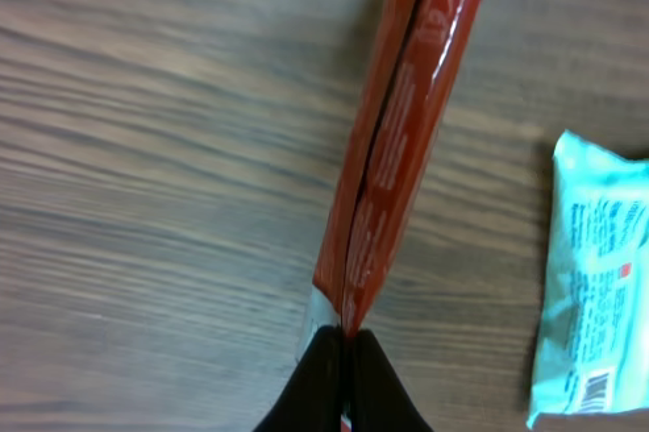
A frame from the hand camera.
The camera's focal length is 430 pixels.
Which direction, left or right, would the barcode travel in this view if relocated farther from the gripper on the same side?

right

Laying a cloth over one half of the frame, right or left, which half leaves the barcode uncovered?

left

